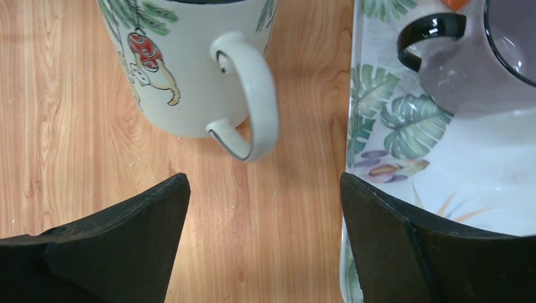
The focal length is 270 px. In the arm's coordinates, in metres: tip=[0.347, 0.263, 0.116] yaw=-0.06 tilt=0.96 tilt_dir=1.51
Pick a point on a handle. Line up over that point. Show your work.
Handle: at (239, 58)
Spot straight below the gripper: (260, 178)
Gap right in the image ~ -0.006 m
Gap up in the image ~ 0.060 m
Image right, in the arm's axes = (cos(yaw), sin(yaw)) = (cos(-0.06), sin(-0.06)) = (0.998, -0.060)
Image up, in the arm's axes = (-sin(yaw), cos(yaw)) = (0.060, 0.998)
Move = gap right * image right + gap up * image up = -0.006 * (0.998, -0.060) + 0.060 * (0.060, 0.998) = (-0.002, 0.060) m
Target = tip + move = (0.347, 0.263) + (-0.002, 0.060) = (0.345, 0.323) m
Length of the move = sqrt((-0.002)**2 + 0.060**2) = 0.060 m
Lined up before the move (within 0.02 m)? 0.060 >= 0.02, so no
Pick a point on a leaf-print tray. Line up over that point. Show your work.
Leaf-print tray: at (452, 164)
Spot straight below the gripper: (260, 178)
Gap right in the image ~ 0.166 m
Gap up in the image ~ 0.011 m
Image right, in the arm's axes = (cos(yaw), sin(yaw)) = (cos(-0.06), sin(-0.06)) = (0.998, -0.060)
Image up, in the arm's axes = (-sin(yaw), cos(yaw)) = (0.060, 0.998)
Move = gap right * image right + gap up * image up = 0.166 * (0.998, -0.060) + 0.011 * (0.060, 0.998) = (0.166, 0.001) m
Target = tip + move = (0.347, 0.263) + (0.166, 0.001) = (0.513, 0.264) m
Length of the move = sqrt(0.166**2 + 0.001**2) = 0.166 m
Lined up before the move (within 0.02 m)? 0.166 >= 0.02, so no
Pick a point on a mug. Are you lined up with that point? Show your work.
Mug: at (190, 43)
Spot straight below the gripper: (260, 178)
Gap right in the image ~ -0.030 m
Gap up in the image ~ 0.068 m
Image right, in the arm's axes = (cos(yaw), sin(yaw)) = (cos(-0.06), sin(-0.06)) = (0.998, -0.060)
Image up, in the arm's axes = (-sin(yaw), cos(yaw)) = (0.060, 0.998)
Move = gap right * image right + gap up * image up = -0.030 * (0.998, -0.060) + 0.068 * (0.060, 0.998) = (-0.026, 0.070) m
Target = tip + move = (0.347, 0.263) + (-0.026, 0.070) = (0.321, 0.333) m
Length of the move = sqrt((-0.026)**2 + 0.070**2) = 0.075 m
Lined up (within 0.02 m)? 0.075 >= 0.02, so no
